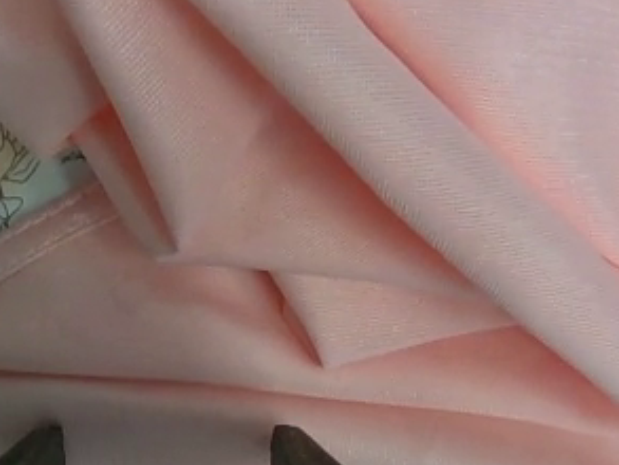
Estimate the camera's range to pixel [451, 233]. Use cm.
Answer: 11.6 cm
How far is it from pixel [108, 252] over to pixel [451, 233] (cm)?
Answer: 5.9 cm
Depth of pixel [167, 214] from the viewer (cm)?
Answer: 11.5 cm
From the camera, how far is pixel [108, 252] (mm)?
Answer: 141 mm
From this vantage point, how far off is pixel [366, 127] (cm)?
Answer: 10.7 cm
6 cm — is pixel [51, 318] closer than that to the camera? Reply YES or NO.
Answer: NO
